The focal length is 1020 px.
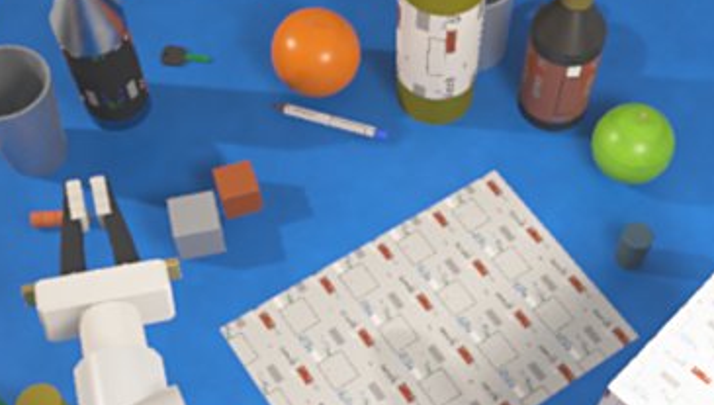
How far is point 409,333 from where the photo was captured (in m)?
0.88

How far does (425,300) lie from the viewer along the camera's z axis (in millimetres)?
892

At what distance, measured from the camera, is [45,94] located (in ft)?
2.94

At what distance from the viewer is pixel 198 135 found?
3.257 feet

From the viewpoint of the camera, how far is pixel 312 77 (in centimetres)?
96.3

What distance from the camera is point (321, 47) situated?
955 mm

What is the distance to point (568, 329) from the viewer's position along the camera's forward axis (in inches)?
34.39

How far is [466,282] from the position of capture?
0.90 metres
